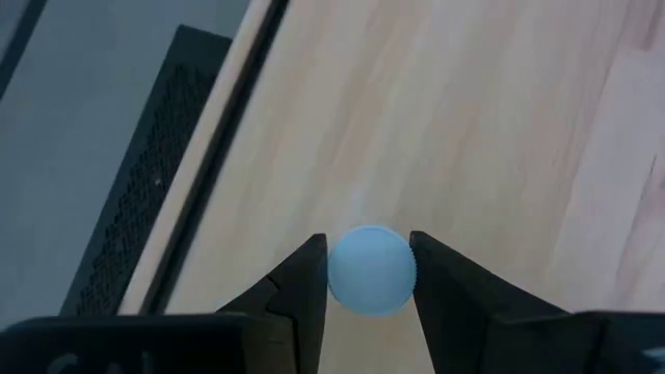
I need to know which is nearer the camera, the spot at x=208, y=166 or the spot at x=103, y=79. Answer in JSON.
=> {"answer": "spot at x=208, y=166"}
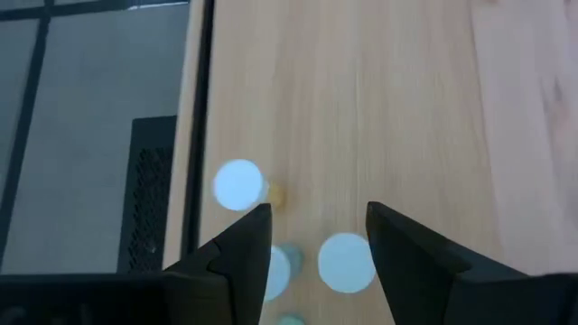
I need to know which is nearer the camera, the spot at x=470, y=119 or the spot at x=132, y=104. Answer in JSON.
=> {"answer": "spot at x=470, y=119"}
